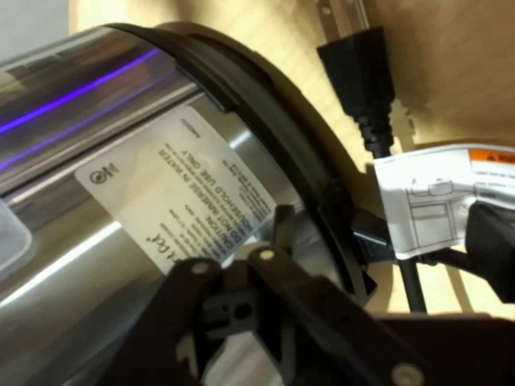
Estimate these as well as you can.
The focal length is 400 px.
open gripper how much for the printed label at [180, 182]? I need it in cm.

About 6.0 cm across.

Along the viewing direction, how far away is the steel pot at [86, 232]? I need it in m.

It's about 0.139 m away.

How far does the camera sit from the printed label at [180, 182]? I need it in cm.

Roughly 15.9 cm.

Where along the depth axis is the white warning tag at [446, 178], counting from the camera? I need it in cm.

The camera is 16.5 cm from the white warning tag at [446, 178].

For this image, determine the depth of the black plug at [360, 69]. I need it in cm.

It's about 15.9 cm away.

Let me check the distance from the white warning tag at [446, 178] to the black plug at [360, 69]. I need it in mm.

Looks like 56 mm.

